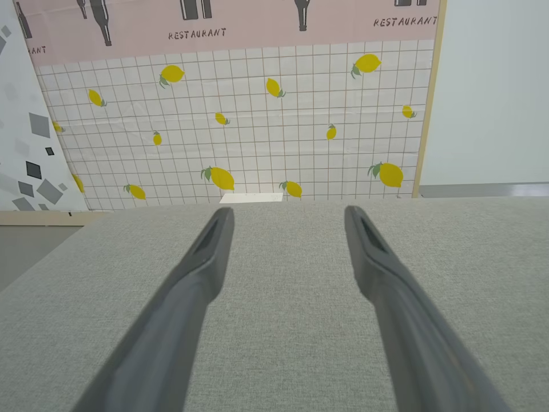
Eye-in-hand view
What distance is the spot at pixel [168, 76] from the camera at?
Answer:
85.0 cm
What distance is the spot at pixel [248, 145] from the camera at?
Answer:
93.6 cm
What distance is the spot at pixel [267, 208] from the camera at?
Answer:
46.9 cm
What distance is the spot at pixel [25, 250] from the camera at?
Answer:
107.1 cm
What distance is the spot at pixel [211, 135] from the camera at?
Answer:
93.0 cm
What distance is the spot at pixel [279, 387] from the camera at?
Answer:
20.8 cm
